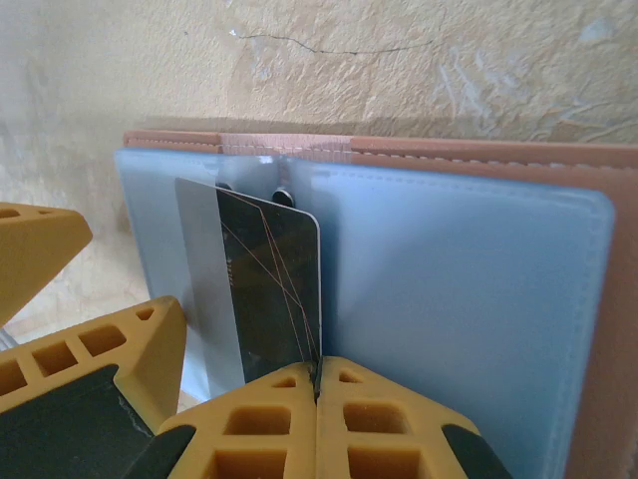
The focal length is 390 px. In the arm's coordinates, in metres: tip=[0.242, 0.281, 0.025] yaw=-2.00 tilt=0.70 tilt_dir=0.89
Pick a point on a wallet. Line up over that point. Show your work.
Wallet: at (603, 441)
Spot straight below the gripper: (341, 361)
Gap right in the image ~ 0.054 m
Gap up in the image ~ 0.005 m, after correcting for the viewing angle (in raw pixels, the point is below the landing spot)
Image right, in the arm's axes = (cos(yaw), sin(yaw)) = (cos(-2.00), sin(-2.00)) = (-0.416, -0.909)
Image up, in the arm's axes = (-sin(yaw), cos(yaw)) = (0.909, -0.416)
Move = gap right * image right + gap up * image up = 0.054 * (-0.416, -0.909) + 0.005 * (0.909, -0.416) = (-0.018, -0.051) m
Target = tip + move = (0.242, 0.281) + (-0.018, -0.051) = (0.224, 0.230) m
Length of the move = sqrt((-0.018)**2 + (-0.051)**2) = 0.054 m
Lined up already (within 0.02 m)? 0.054 >= 0.02, so no
